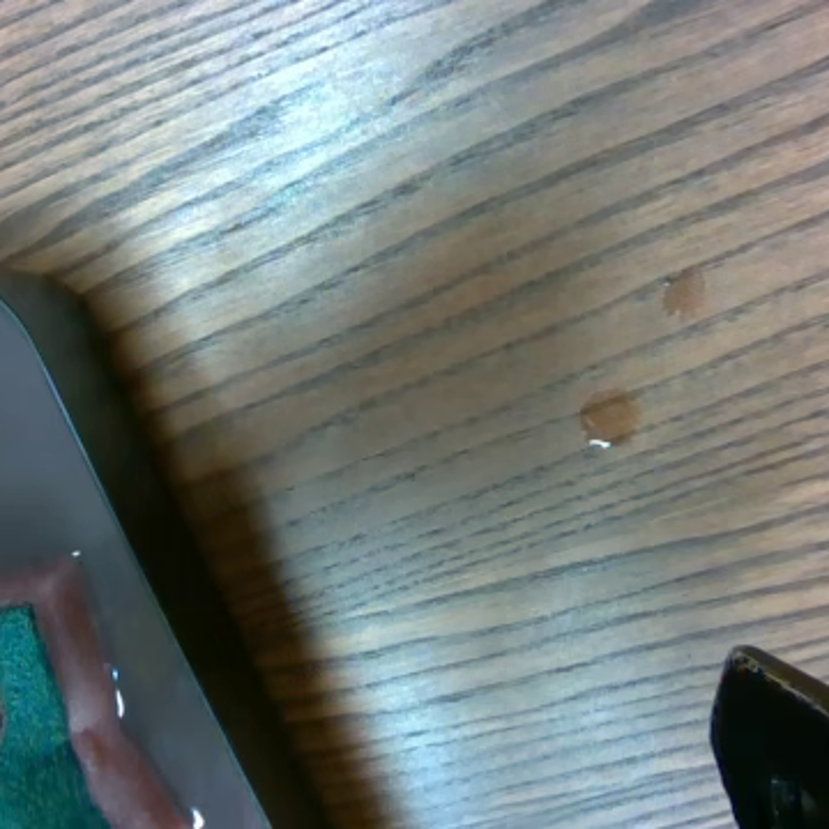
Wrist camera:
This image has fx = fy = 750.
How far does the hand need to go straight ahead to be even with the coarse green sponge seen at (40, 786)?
4.9 cm.

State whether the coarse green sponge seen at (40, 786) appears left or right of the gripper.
Left.

